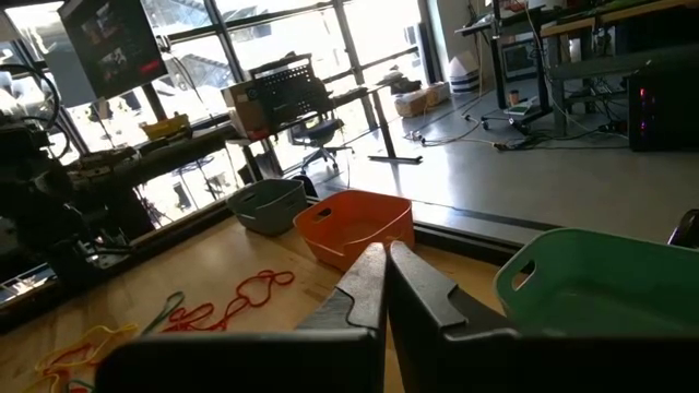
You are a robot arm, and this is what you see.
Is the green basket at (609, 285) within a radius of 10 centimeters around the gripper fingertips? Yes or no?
no
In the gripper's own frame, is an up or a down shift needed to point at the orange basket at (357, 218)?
down
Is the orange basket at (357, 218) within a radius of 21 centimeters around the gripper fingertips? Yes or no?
no
